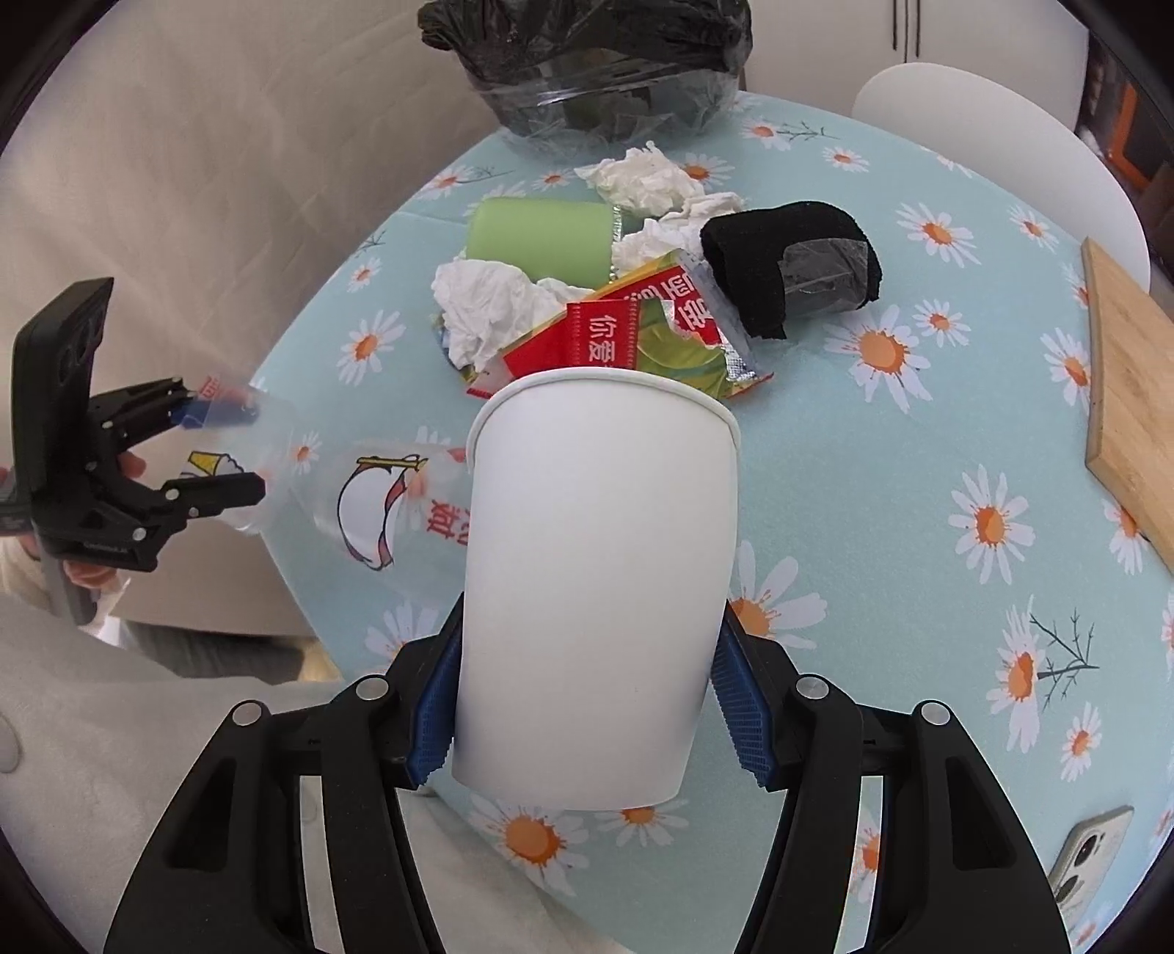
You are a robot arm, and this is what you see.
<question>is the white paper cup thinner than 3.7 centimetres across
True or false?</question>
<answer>false</answer>
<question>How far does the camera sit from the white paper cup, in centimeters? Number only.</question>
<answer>8.1</answer>
